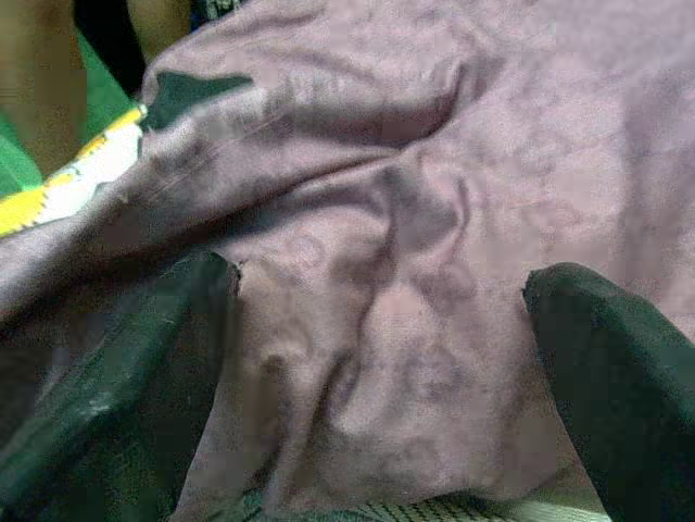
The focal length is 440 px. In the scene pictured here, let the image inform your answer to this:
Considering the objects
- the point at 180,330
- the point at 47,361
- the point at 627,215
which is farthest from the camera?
the point at 627,215

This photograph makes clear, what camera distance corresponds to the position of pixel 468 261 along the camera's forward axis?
10.7 cm

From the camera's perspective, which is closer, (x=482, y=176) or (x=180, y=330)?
(x=180, y=330)

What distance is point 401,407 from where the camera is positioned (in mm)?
101

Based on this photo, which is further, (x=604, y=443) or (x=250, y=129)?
(x=250, y=129)

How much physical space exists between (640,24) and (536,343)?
25.3 cm

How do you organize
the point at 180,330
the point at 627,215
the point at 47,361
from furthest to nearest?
the point at 627,215 → the point at 47,361 → the point at 180,330

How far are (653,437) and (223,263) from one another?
0.080 metres

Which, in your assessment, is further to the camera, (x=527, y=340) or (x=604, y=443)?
(x=527, y=340)

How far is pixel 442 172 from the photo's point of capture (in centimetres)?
11.7

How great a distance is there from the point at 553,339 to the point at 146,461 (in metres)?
0.076

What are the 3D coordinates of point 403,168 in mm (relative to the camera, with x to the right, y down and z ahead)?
(15, -23, 112)

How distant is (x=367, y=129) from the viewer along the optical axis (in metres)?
0.123

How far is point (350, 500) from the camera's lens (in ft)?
0.356

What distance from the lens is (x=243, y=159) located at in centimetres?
10.4

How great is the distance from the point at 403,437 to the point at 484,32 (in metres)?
0.279

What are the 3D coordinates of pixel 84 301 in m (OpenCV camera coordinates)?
(-0.054, 0.009, 0.092)

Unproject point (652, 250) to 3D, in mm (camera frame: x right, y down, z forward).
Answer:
(76, -2, 110)

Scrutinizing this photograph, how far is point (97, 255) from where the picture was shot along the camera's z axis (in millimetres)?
90

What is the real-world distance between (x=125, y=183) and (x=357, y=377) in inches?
2.57

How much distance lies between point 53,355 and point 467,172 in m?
0.105

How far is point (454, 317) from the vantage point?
4.13 inches

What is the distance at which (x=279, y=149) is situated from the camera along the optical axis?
10.9 centimetres
